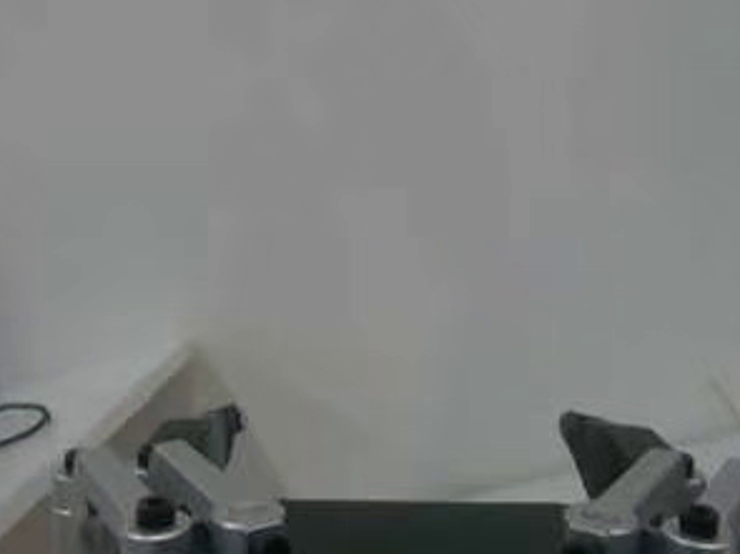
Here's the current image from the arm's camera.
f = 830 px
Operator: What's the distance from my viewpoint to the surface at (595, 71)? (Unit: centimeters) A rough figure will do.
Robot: 65 centimeters
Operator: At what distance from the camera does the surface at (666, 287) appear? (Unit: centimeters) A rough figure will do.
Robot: 67 centimeters
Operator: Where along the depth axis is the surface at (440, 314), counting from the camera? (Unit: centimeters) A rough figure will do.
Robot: 72 centimeters
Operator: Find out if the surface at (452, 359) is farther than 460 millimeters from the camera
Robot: Yes
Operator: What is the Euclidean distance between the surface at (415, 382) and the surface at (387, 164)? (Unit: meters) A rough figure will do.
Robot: 0.19 meters
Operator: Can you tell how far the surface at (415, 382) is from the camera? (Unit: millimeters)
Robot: 735 millimeters
